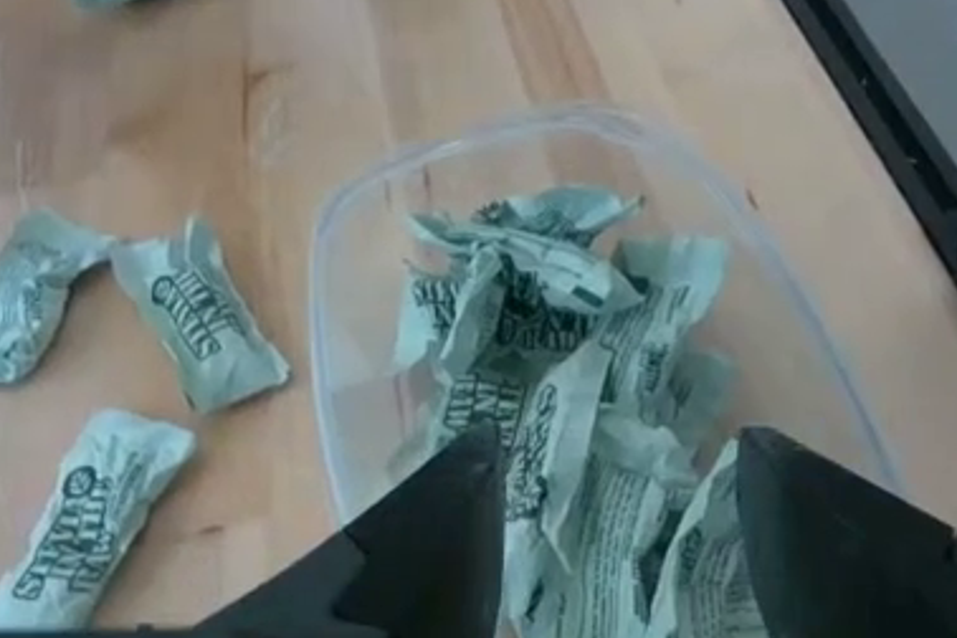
the rectangular packet at (127, 454) ahead of fingertips along the tool axis: 74 millimeters.
the white packet at (54, 249) forward offset from the gripper tips along the approach axis: 128 millimeters.
L/R of the rectangular packet at (127, 454) w.r.t. gripper: Left.
TCP lateral offset to the white packet at (54, 249): Left by 151 millimeters.
